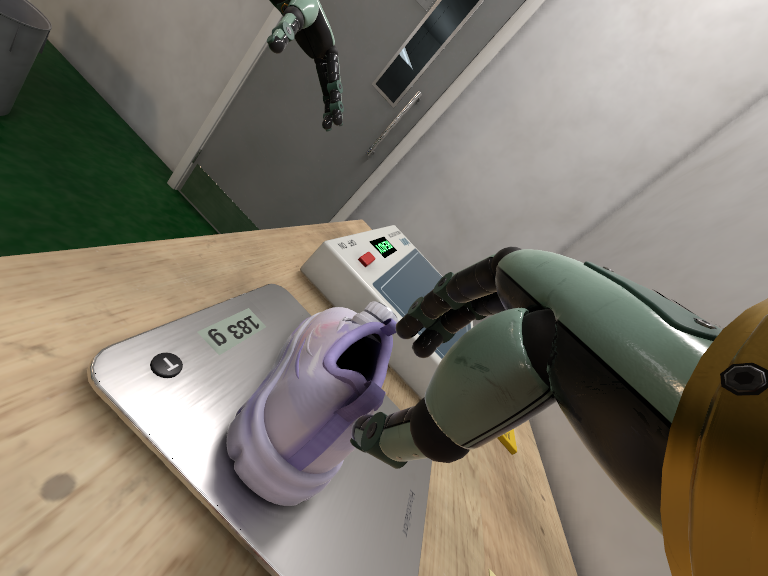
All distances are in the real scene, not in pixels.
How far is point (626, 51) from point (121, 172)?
2.369 metres

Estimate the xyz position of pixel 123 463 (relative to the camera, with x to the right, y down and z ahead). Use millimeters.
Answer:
(-140, 94, 169)

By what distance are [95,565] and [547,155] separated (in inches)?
67.80

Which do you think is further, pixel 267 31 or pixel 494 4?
pixel 267 31

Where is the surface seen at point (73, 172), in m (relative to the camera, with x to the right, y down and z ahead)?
(-1.360, -0.506, 1.377)

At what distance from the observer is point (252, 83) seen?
156.7 cm

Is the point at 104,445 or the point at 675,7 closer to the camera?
the point at 104,445

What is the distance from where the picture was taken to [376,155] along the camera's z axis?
4.949 feet

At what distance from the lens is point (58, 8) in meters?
1.837

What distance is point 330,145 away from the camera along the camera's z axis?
5.081ft

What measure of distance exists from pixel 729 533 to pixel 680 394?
0.018m

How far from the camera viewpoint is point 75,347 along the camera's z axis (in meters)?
0.188

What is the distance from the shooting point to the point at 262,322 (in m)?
0.291

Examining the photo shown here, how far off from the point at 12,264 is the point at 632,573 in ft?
2.257

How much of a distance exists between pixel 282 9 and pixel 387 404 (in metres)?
0.432

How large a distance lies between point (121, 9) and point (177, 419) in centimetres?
262.1

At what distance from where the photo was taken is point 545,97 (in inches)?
54.47

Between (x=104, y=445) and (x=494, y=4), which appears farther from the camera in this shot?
(x=494, y=4)

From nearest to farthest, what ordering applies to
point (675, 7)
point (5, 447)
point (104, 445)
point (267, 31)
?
1. point (5, 447)
2. point (104, 445)
3. point (675, 7)
4. point (267, 31)

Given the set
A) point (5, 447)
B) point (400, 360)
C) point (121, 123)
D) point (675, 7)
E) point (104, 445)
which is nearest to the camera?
point (5, 447)

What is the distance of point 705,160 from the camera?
1155mm

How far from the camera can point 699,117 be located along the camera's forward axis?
1277mm

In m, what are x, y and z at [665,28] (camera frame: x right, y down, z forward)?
(1.108, -1.021, 1.238)
